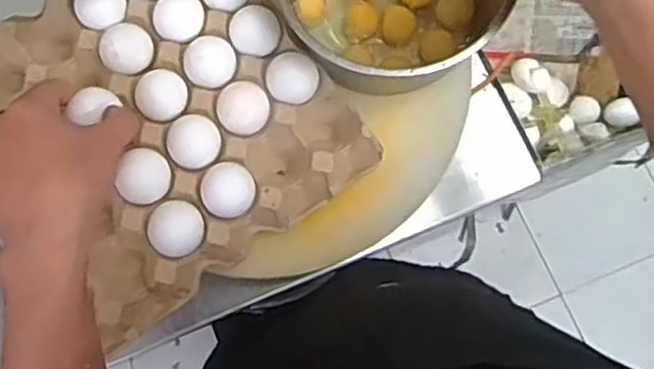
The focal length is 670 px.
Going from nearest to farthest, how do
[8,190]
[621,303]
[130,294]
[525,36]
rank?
[8,190], [130,294], [525,36], [621,303]

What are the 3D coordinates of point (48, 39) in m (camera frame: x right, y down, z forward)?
(-0.240, -0.124, 0.549)

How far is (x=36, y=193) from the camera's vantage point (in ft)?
1.288

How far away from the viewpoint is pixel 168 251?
0.506m

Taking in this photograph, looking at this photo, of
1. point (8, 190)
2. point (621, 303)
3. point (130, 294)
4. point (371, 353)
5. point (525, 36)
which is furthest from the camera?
point (621, 303)

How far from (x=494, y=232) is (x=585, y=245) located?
0.182 m

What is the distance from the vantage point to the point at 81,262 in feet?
1.331

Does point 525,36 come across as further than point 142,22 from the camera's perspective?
Yes

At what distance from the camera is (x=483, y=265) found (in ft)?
5.118

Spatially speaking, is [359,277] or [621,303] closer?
[359,277]

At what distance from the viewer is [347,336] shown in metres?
0.839

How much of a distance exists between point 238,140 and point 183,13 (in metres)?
0.120

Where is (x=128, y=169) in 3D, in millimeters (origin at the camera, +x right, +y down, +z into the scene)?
(-155, -12, 512)

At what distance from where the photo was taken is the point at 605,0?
398 millimetres

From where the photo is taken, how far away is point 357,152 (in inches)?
21.61

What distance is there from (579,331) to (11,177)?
136.8 cm

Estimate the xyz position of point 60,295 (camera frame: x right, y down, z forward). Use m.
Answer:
(-0.157, 0.065, 0.389)

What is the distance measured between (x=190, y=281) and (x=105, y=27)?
0.713 feet

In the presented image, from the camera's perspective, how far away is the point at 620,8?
396mm

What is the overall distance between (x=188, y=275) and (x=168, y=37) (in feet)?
0.634

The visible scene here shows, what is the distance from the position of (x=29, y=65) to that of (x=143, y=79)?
10.0 centimetres

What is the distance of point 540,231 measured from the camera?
1.532 meters

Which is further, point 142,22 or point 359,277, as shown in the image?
point 359,277
